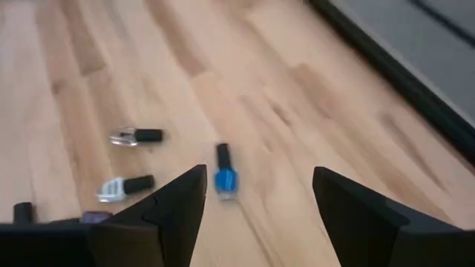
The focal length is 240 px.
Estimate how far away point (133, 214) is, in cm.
6.1
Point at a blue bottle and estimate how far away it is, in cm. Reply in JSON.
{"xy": [225, 176], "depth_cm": 25.6}
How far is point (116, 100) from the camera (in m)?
0.326
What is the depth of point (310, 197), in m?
0.258
